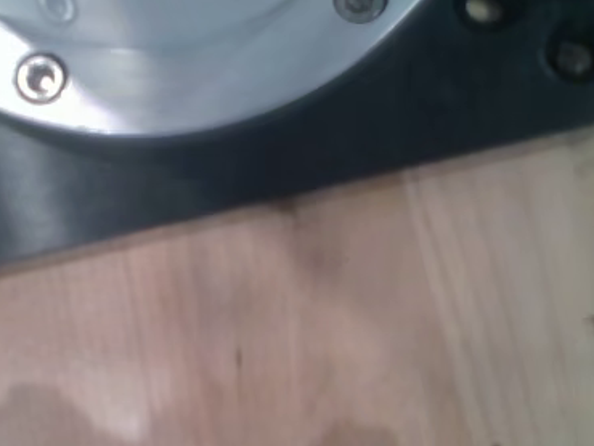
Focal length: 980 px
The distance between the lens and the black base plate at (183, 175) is 158 mm.
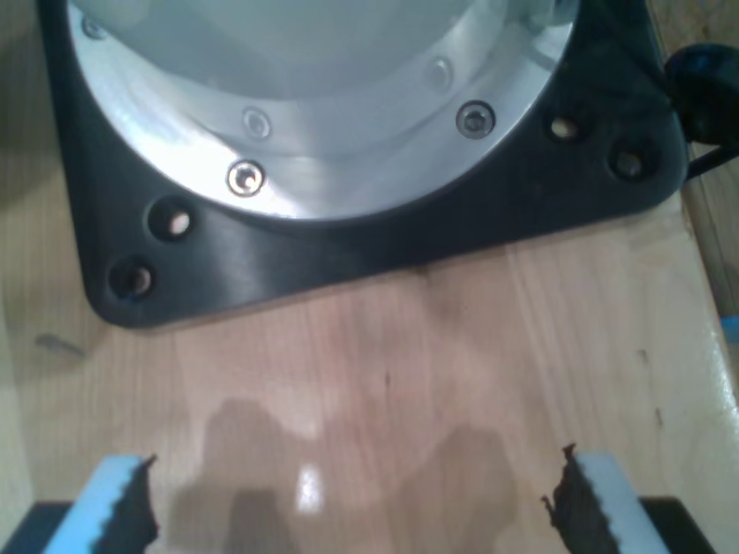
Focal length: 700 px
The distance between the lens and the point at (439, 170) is 152 mm.
